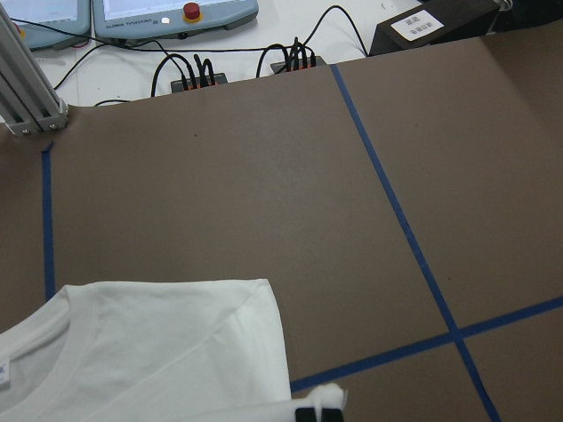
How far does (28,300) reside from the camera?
429 millimetres

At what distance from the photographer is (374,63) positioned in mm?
606

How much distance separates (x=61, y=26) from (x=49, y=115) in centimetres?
33.1

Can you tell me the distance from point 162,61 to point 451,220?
0.51 m

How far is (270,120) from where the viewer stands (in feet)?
1.81

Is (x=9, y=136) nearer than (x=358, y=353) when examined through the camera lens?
No

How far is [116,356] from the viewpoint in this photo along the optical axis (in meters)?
0.41

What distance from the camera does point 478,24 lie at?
2.368 ft

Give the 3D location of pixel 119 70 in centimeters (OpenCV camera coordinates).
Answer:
(-28.4, -24.7, 72.2)

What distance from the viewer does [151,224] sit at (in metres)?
0.47

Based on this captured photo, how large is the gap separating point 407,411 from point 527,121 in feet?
1.38

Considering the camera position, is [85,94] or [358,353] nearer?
[358,353]

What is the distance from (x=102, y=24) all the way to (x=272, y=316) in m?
0.63

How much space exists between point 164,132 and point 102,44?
0.34 m

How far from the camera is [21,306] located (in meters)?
0.43

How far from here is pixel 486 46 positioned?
630 millimetres

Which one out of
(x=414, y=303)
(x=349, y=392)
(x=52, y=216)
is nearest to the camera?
(x=349, y=392)

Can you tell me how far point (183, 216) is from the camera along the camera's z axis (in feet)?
1.58

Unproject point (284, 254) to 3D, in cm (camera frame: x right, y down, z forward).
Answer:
(0.3, 4.9, 46.2)

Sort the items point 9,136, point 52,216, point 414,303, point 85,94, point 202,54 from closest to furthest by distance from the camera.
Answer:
1. point 414,303
2. point 52,216
3. point 9,136
4. point 85,94
5. point 202,54

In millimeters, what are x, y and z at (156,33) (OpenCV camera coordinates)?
(-223, -319, 738)

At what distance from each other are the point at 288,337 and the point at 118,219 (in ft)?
0.77

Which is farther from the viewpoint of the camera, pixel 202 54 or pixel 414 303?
pixel 202 54
